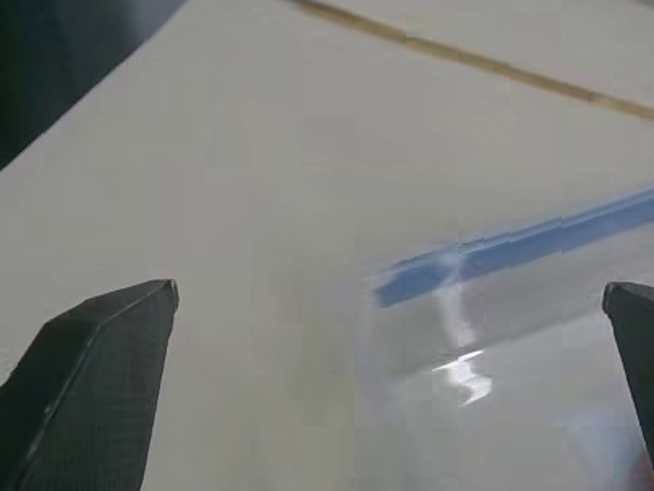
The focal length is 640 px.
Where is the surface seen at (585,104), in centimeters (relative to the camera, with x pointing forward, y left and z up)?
(28.5, -11.8, 6.5)

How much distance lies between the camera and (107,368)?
0.246 ft

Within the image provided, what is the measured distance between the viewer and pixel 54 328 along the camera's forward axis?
77 millimetres

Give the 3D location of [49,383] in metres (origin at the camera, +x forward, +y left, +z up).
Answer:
(0.067, 0.029, -0.014)

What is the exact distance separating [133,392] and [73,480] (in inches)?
0.67

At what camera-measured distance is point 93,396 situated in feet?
0.23

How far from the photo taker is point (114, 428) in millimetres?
75

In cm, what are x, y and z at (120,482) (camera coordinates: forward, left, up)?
(7.6, 2.4, -2.8)

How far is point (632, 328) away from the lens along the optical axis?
0.307ft

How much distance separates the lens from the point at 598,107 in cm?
28.3

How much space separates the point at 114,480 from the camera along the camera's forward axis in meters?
0.07

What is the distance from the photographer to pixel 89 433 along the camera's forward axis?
69mm

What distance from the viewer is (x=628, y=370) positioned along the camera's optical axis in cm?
9.4
